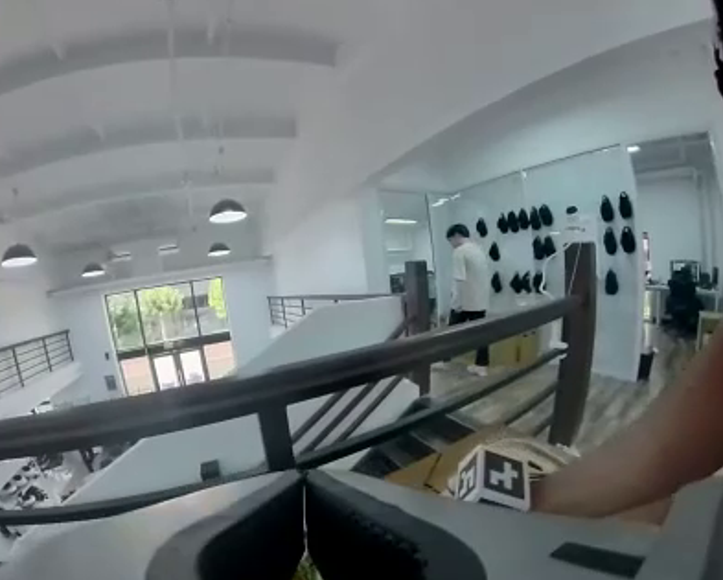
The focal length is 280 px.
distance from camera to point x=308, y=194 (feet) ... 13.9
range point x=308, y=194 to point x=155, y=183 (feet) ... 9.4
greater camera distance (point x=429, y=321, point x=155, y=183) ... point x=155, y=183
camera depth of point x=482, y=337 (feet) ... 2.7
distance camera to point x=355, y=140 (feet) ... 9.8
